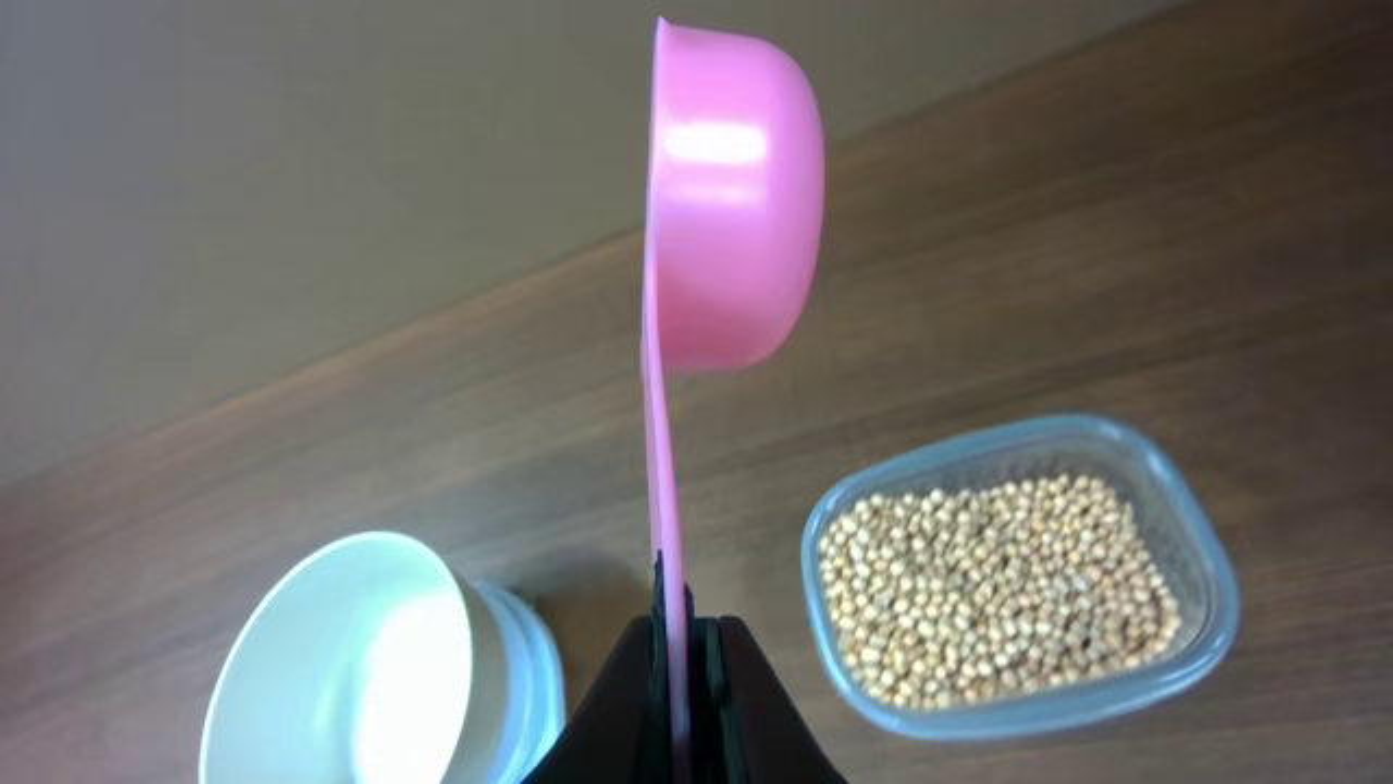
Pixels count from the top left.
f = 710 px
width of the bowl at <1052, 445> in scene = 160 millimeters
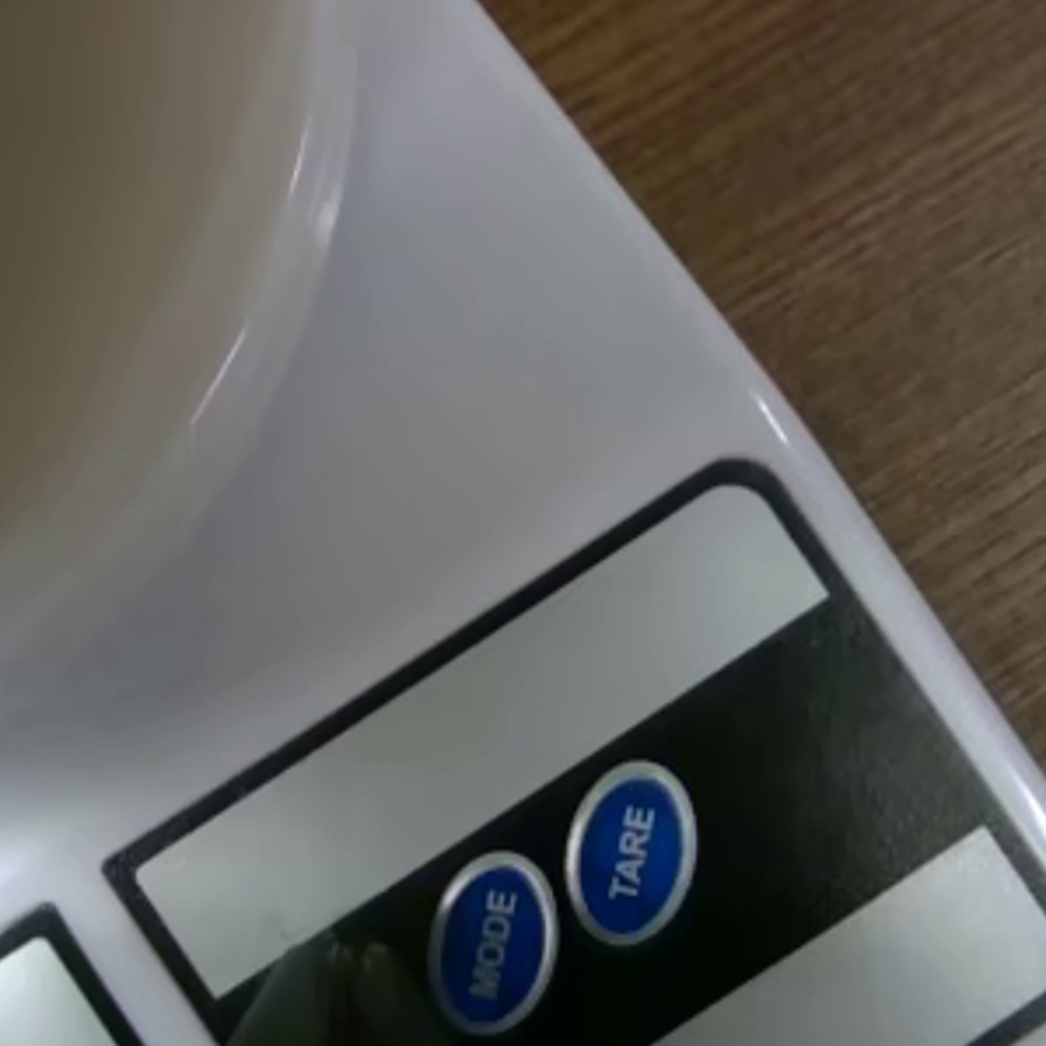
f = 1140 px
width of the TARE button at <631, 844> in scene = 11 millimeters
